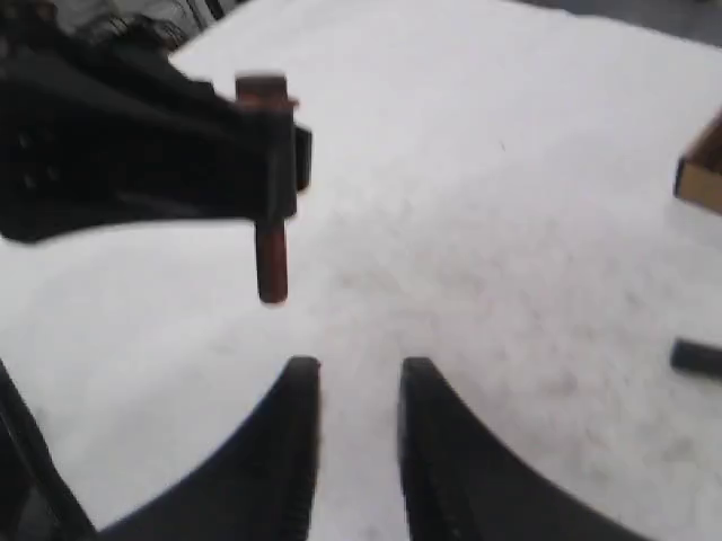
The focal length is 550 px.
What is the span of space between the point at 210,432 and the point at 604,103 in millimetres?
391

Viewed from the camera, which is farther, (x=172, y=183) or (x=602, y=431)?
(x=602, y=431)

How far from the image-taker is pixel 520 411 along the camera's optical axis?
324 millimetres

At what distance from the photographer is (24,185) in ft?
0.47

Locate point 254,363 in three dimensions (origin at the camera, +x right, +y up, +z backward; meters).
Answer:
(-0.077, -0.083, -0.393)

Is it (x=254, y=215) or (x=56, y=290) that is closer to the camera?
(x=254, y=215)

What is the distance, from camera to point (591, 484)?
293mm

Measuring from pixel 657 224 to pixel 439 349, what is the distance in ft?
0.55

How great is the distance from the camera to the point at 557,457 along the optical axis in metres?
0.30

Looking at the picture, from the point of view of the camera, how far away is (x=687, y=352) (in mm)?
308

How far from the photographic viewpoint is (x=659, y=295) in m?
0.34

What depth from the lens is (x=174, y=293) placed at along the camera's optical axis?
17.83 inches

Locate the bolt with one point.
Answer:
(272, 262)

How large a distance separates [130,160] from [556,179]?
1.129 feet

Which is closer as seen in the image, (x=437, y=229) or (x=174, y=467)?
(x=174, y=467)

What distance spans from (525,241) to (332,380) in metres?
0.17

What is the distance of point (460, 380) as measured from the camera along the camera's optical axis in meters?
0.34

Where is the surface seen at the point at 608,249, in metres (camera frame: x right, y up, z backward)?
(0.164, -0.002, -0.371)
